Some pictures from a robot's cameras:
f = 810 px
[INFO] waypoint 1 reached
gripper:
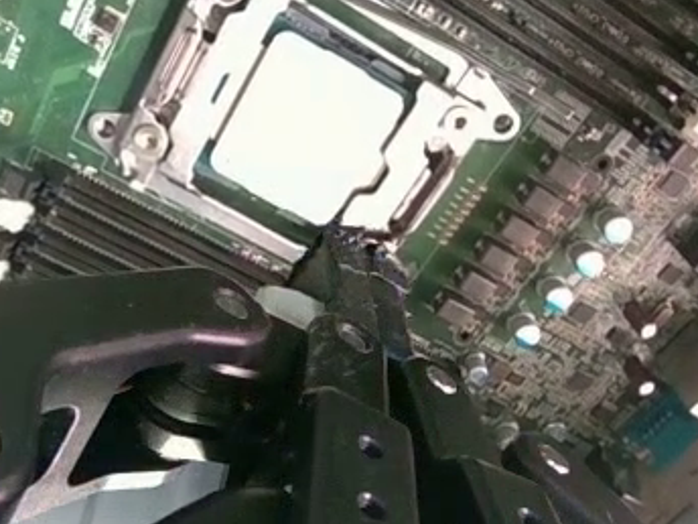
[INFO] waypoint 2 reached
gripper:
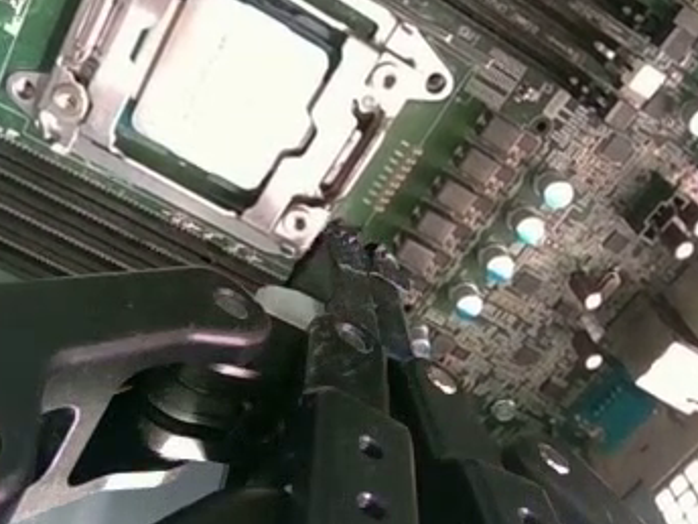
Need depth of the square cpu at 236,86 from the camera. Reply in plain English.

About 205 mm.

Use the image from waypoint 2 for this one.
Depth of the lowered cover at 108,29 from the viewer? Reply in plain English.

The camera is 201 mm from the lowered cover at 108,29.

